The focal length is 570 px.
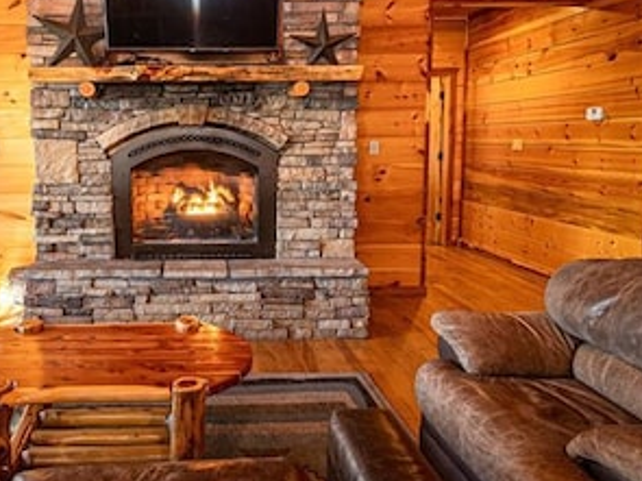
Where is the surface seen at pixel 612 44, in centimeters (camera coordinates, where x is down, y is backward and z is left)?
(-158, -494, -221)

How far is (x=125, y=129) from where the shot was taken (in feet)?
12.1

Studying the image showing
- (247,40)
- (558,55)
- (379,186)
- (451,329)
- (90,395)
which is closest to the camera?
(90,395)

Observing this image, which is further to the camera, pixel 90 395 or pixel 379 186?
pixel 379 186

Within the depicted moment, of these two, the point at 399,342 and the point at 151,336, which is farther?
the point at 399,342

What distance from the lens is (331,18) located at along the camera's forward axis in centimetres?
400

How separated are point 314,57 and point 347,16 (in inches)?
17.3

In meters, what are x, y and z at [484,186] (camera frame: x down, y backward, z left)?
(-0.65, -6.84, -1.72)

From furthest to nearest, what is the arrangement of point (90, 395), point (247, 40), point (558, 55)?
point (558, 55) > point (247, 40) > point (90, 395)

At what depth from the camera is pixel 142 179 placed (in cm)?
389

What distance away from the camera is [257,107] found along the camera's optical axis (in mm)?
3912

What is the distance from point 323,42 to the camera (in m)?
3.84

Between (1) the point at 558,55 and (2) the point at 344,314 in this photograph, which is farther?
(1) the point at 558,55

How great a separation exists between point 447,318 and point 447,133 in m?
5.15

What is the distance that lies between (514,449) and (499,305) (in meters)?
3.23

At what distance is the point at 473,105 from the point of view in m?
6.99

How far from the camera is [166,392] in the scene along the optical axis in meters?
2.02

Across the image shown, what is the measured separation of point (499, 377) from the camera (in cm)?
229

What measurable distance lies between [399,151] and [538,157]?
2.04 metres

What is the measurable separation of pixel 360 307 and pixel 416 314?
2.04 ft

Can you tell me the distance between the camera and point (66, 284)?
11.6 feet

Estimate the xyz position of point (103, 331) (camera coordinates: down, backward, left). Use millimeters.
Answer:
(419, -2494, 1008)

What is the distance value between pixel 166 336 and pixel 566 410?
151 cm
